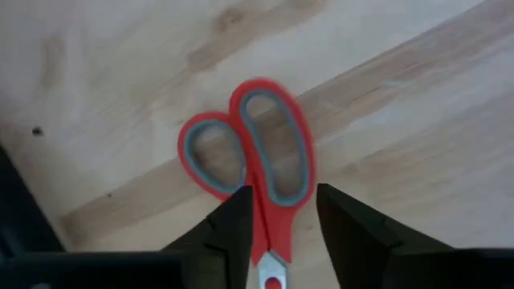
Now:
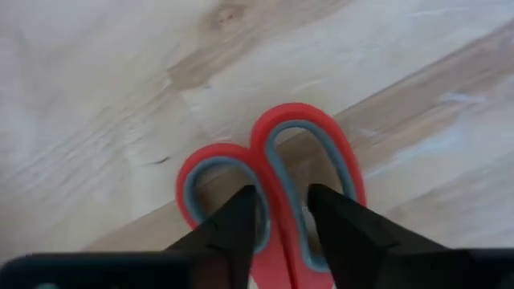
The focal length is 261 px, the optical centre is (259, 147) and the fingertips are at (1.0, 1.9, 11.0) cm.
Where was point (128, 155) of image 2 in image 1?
[153, 117]
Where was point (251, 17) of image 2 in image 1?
[245, 22]
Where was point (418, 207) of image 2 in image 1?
[367, 164]
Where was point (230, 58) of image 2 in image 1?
[230, 49]
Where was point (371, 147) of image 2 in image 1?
[332, 117]
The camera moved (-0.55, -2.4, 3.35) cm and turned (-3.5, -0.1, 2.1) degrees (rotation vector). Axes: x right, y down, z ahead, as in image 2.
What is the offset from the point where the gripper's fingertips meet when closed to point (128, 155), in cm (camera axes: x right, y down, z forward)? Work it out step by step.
Match in image 1: (153, 117)
Lens distortion: small
Corrected for the turn = (153, 117) rotated by (3.5, 0.1, -2.1) degrees = (151, 105)
Parallax in y = 105 − 155 = -50 px
Pixels from centre = 105 − 147 = -42 px
Depth = (focal length × move down − pixels from centre × move ahead) ÷ parallax = (261 × (-2.4) − (-42) × 3.35) ÷ (-50) = (-626.4 − (-140.7)) ÷ (-50) = -485.7 ÷ (-50) = 9.7 cm
Right of the camera = (x − centre x) × depth ÷ focal length = (128 − 259) × 9.7 ÷ 261 = -4.9 cm
Down from the camera = (y − centre y) × depth ÷ focal length = (155 − 147) × 9.7 ÷ 261 = 0.3 cm
Offset = (right, down, depth) − fingertips = (-4.9, 0.3, 9.7) − (1.0, 1.9, 11.0) = (-5.9, -1.6, -1.3) cm
Would closing now pinch that exact spot? no
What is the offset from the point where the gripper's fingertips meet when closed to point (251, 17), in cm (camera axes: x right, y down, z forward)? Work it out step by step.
Match in image 1: (245, 22)
Lens distortion: small
Corrected for the turn = (245, 22) rotated by (3.5, 0.1, -2.1) degrees = (240, 2)
Parallax in y = 2 − 17 = -15 px
Pixels from centre = 2 − 147 = -145 px
Depth = (focal length × move down − pixels from centre × move ahead) ÷ parallax = (261 × (-2.4) − (-145) × 3.35) ÷ (-15) = (-626.4 − (-485.75)) ÷ (-15) = -140.65 ÷ (-15) = 9.4 cm
Right of the camera = (x − centre x) × depth ÷ focal length = (251 − 259) × 9.4 ÷ 261 = -0.3 cm
Down from the camera = (y − centre y) × depth ÷ focal length = (17 − 147) × 9.4 ÷ 261 = -4.7 cm
Offset = (right, down, depth) − fingertips = (-0.3, -4.7, 9.4) − (1.0, 1.9, 11.0) = (-1.3, -6.6, -1.6) cm
Would closing now pinch that exact spot? no
